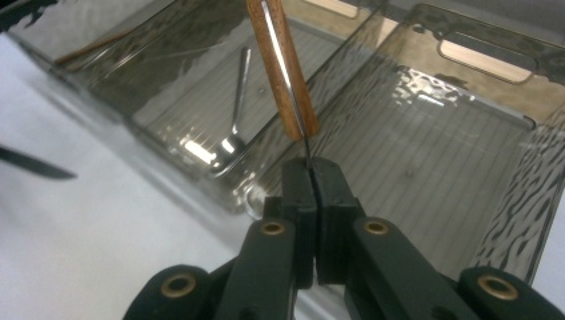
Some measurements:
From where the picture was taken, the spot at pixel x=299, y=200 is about 8.1 cm away.
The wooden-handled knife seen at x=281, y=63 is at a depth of 9.8 cm.
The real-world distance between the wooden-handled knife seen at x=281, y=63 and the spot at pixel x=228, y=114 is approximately 22.4 cm.
